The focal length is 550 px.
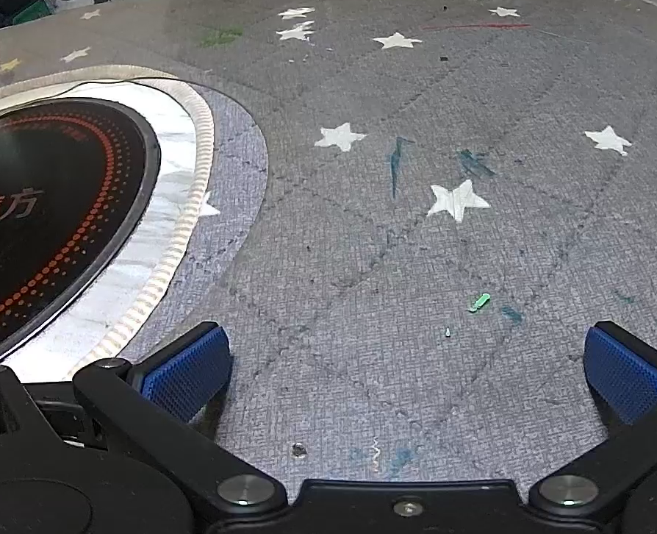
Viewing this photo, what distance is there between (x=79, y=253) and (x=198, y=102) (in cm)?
11.9

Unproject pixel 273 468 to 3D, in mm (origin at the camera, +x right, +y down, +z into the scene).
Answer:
(-15, 52, 136)

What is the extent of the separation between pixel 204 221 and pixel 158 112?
111mm

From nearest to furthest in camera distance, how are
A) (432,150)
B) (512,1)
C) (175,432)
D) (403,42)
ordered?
1. (175,432)
2. (432,150)
3. (403,42)
4. (512,1)

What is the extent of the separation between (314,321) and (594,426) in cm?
8.7

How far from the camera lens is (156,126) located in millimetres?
277

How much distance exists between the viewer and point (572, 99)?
0.252m

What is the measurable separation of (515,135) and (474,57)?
0.302 ft

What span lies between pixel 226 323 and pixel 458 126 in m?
0.140

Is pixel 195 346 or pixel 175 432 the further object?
pixel 195 346

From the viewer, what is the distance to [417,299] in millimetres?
171

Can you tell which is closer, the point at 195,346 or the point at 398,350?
the point at 195,346

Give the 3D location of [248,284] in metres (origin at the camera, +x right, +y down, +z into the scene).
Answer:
(-0.027, 0.006, 0.184)

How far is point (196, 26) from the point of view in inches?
15.08

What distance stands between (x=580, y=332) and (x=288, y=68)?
22.7 centimetres

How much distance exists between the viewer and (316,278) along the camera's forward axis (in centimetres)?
18.3

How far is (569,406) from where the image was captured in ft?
0.444

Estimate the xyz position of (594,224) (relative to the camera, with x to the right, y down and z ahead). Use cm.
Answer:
(9.7, -1.4, 18.4)

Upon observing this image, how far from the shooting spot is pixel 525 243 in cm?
18.2

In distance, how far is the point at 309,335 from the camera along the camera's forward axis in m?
0.166

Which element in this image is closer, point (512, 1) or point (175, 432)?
point (175, 432)

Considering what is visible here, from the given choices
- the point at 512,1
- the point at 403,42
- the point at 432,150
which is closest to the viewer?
the point at 432,150

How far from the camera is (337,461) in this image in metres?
0.135
